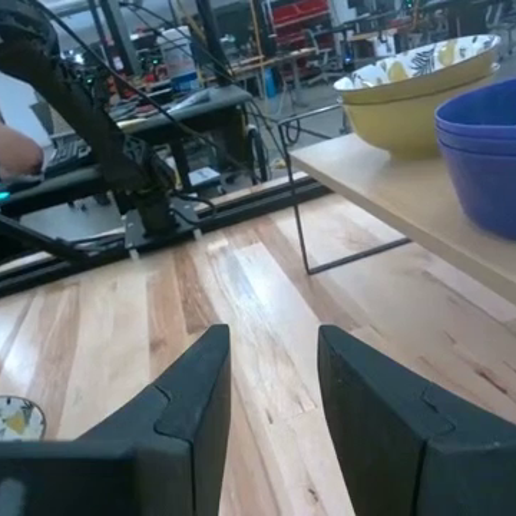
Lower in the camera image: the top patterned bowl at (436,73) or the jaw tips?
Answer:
The jaw tips
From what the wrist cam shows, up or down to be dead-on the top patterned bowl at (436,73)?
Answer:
up
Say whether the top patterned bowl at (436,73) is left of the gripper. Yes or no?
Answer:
No
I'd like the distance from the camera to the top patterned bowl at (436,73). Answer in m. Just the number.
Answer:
0.303
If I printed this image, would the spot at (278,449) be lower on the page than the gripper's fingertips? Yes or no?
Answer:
Yes
